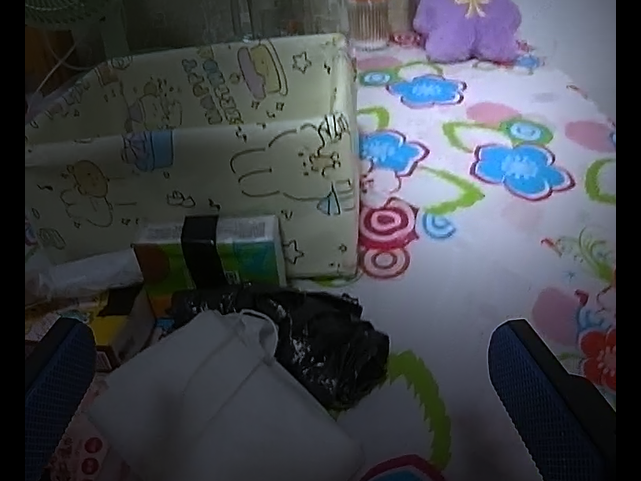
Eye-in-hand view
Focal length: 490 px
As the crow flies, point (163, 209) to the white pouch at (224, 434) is 13.0 centimeters.
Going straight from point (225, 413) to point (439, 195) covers 22.2 centimeters.
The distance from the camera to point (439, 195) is 33.1 centimeters.
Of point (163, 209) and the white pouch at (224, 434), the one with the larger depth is point (163, 209).
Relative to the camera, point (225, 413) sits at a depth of 16.5 centimeters.
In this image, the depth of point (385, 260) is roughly 28.4 centimeters.
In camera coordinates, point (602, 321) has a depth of 22.4 centimeters.
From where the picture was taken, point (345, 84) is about 25.0 centimeters away.
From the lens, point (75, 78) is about 68.2 centimeters away.
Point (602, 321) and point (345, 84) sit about 18.8 centimeters from each other.
